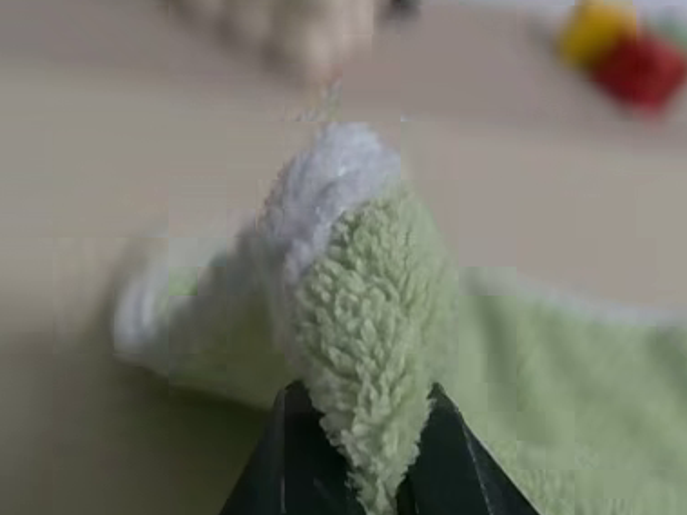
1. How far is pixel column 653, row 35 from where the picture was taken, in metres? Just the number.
0.493
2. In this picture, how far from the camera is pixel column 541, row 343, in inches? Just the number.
8.6
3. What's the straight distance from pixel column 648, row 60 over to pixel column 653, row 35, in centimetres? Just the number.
2.6
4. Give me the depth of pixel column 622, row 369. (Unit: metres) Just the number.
0.226
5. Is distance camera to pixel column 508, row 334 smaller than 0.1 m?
No.
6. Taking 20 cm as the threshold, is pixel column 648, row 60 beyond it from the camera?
Yes.
